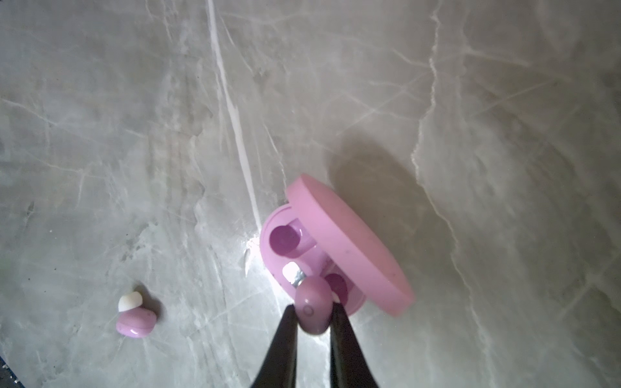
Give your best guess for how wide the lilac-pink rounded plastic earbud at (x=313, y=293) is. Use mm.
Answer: About 15 mm.
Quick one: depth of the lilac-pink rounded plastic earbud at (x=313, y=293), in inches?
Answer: Somewhere near 3.4 in.
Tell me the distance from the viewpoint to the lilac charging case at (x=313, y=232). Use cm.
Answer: The depth is 6.8 cm.
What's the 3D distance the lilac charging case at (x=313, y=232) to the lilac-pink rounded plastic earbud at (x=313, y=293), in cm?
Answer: 3.2 cm
